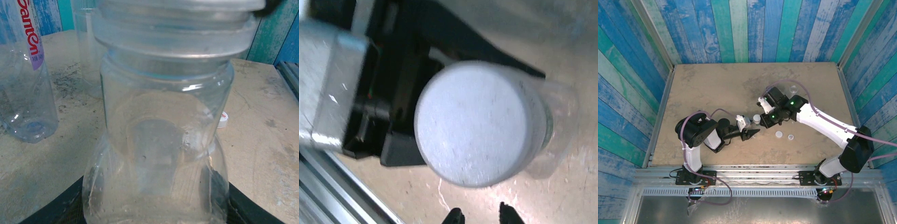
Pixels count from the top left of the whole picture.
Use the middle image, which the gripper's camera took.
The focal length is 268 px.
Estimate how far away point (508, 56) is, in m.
0.15
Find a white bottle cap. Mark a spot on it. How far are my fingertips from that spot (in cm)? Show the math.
Where the fingertips would meet: at (482, 221), depth ≈ 9.6 cm
White bottle cap: at (471, 123), depth ≈ 7.8 cm
Forward = object depth - fingertip depth = 7.8 - 9.6 = -1.8 cm
Right of the fingertips ≈ -0.4 cm
Down from the fingertips ≈ -3.4 cm
Straight-line distance = √(forward² + right² + down²) = √((-1.8)² + (-0.4)² + (-3.4)²) = 3.9 cm
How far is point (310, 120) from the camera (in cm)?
8.5
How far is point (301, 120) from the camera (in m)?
0.08
